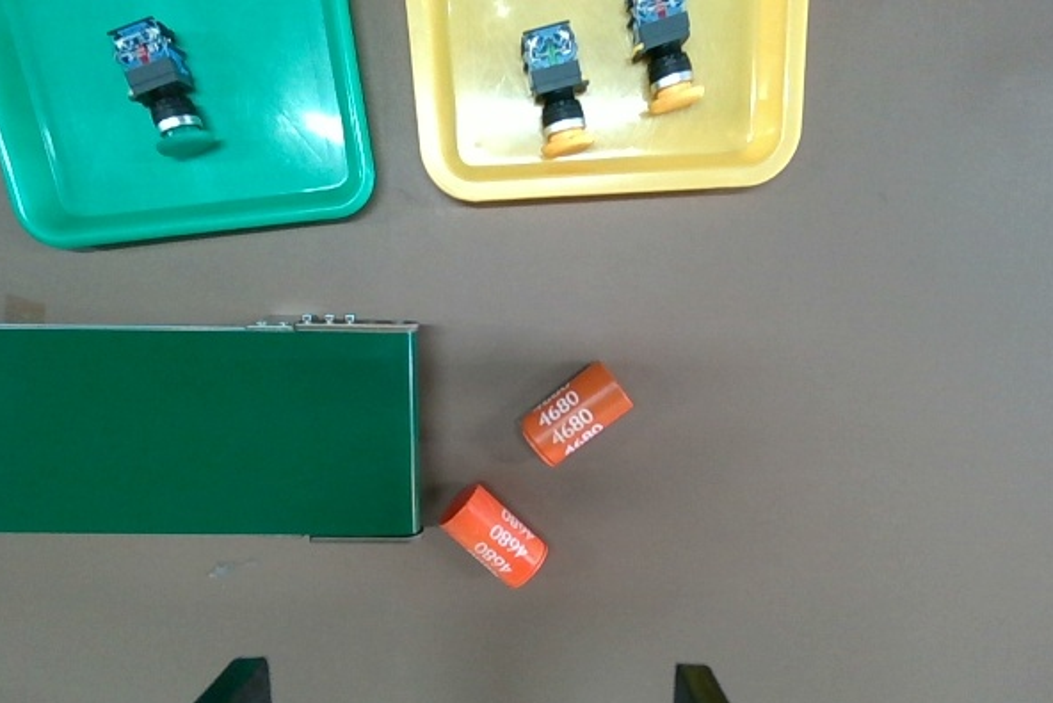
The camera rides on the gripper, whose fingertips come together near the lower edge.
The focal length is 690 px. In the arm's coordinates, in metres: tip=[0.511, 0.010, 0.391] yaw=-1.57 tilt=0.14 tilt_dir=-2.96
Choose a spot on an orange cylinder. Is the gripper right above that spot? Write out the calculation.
Orange cylinder: at (587, 401)
Going straight down, the gripper lands at: (491, 380)
Error right in the picture: about 0.072 m
Error up in the picture: about -0.011 m
Picture right, in the arm's axes = (cos(yaw), sin(yaw)) = (cos(-1.57), sin(-1.57)) = (0.001, -1.000)
Picture up, in the arm's axes = (-sin(yaw), cos(yaw)) = (1.000, 0.001)
Move = error right * picture right + error up * picture up = 0.072 * (0.001, -1.000) + (-0.011) * (1.000, 0.001) = (-0.011, -0.072) m
New position = tip + move = (0.511, 0.010) + (-0.011, -0.072) = (0.500, -0.062) m
Length of the move = sqrt((-0.011)^2 + (-0.072)^2) = 0.073 m
Lined up (within 0.02 m)? 0.073 >= 0.02, so no
